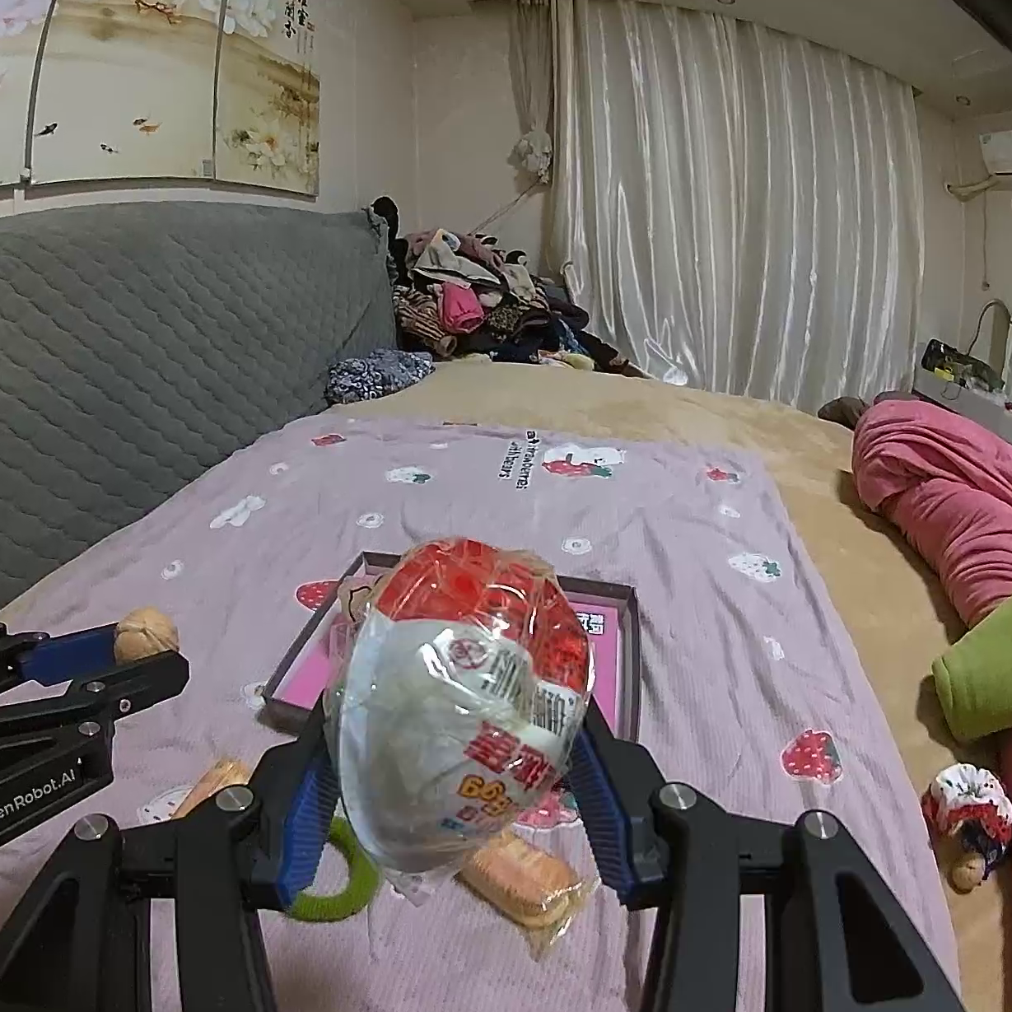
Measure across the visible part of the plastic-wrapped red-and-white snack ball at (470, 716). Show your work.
Real span ~ 4.5 cm
Edge pixels: (346, 662), (568, 759)
Apparent span = sqrt((568 - 346)**2 + (759 - 662)**2) = 242 px
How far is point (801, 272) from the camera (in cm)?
182.0
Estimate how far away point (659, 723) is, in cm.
38.8
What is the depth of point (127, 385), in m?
0.706
